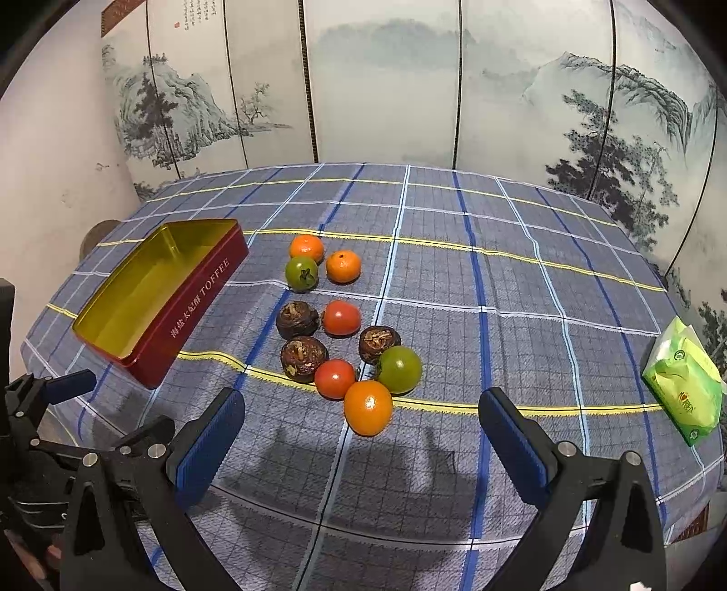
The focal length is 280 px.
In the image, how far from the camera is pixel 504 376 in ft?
0.71

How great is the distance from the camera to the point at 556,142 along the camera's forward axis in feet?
1.96

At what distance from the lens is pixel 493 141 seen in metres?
0.71

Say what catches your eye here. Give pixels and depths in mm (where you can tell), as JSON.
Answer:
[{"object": "orange tomato", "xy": [368, 407], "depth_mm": 179}, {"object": "green tissue pack", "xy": [686, 392]}, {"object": "open red tin", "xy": [150, 305], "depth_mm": 301}, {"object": "painted folding screen", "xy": [386, 82], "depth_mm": 673}]

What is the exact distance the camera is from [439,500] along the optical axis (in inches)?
6.04

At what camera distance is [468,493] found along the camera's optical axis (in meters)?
0.15

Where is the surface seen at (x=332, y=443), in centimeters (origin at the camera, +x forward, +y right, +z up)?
(18.8, -2.1, -10.0)

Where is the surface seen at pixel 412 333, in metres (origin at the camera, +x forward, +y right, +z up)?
(0.255, 0.048, -0.024)

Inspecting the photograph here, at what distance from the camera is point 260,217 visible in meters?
0.44

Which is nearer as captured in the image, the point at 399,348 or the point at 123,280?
the point at 399,348

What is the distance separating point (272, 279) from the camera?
311 mm

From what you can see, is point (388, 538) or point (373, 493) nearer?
point (388, 538)

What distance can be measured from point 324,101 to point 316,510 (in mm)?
1034

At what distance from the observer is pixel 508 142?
0.69 m

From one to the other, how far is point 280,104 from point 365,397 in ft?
3.61

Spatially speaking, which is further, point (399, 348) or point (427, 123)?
point (427, 123)

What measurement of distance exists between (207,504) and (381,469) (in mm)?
136

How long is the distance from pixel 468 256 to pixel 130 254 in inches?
19.08
